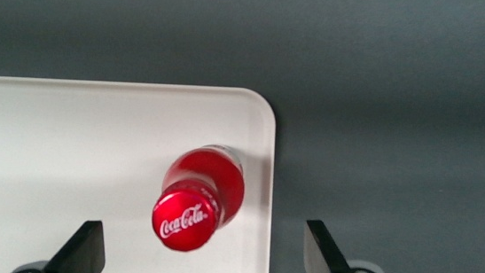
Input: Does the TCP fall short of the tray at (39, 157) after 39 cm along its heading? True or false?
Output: false
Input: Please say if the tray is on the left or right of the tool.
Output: left
